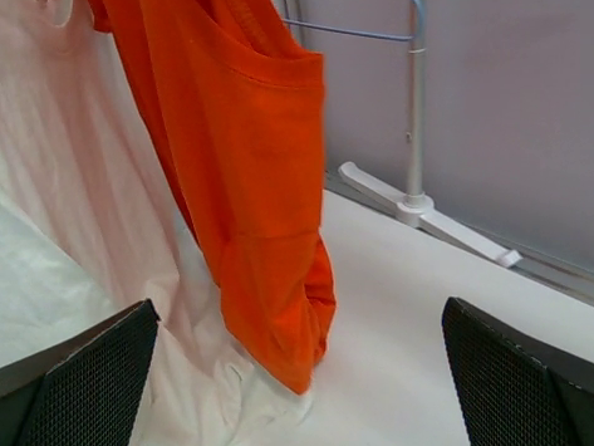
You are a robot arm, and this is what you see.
In this picture, how far from the camera is the spot at pixel 239,302? Roughly is fine. Its depth is about 43 cm.
From where the camera is, is the spot at pixel 276,415 the more distant one compared to the spot at pixel 366,295? True or false? False
camera to the spot at pixel 416,189 distance pls
Roughly is fine. 73 cm, roughly.
Is the separation between the spot at pixel 575,176 and the camera under 20 cm? True or false? False
Where along the depth axis is the spot at pixel 381,38, counting from the camera? Roughly is fine. About 74 cm from the camera.
